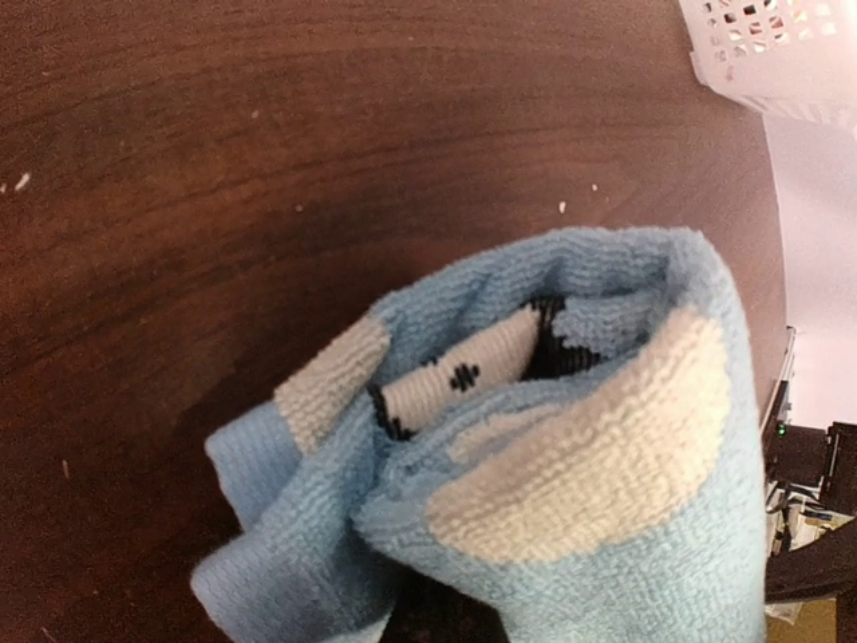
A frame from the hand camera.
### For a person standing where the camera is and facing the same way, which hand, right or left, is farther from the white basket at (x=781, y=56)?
left

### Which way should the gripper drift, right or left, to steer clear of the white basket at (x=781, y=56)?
left

